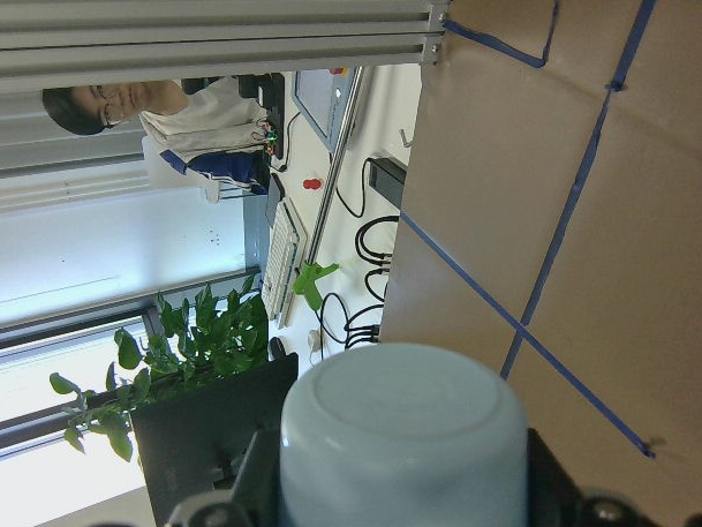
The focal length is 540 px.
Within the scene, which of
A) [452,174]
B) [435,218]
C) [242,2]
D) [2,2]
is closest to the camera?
[2,2]

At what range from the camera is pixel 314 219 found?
114.4 cm

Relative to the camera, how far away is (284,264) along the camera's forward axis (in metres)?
1.314

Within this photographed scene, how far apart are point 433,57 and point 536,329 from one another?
0.972ft

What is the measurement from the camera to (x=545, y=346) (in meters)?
0.524

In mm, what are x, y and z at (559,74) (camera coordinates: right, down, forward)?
(173, -156, 441)

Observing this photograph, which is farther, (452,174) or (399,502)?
(452,174)

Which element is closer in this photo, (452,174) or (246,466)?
(246,466)

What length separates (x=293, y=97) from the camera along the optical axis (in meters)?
1.058

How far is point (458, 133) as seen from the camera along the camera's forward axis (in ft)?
1.870

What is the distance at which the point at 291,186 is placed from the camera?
1234 mm

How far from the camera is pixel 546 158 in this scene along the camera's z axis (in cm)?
47.2

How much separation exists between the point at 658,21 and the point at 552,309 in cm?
25.5

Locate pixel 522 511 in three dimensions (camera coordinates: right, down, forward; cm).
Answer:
(4.0, 5.7, 12.3)

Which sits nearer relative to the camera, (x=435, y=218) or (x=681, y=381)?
(x=681, y=381)

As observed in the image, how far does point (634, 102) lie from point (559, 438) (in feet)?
1.078

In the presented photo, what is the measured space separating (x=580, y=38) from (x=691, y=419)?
12.01 inches

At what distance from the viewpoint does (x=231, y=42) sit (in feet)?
1.474

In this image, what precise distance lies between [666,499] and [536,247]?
237mm

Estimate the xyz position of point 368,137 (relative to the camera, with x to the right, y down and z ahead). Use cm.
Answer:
(2.8, -20.6, 87.7)

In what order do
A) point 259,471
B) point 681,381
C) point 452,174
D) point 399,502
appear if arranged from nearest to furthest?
point 399,502 → point 259,471 → point 681,381 → point 452,174

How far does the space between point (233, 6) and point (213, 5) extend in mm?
16

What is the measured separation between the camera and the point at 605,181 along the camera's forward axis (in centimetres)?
42.5
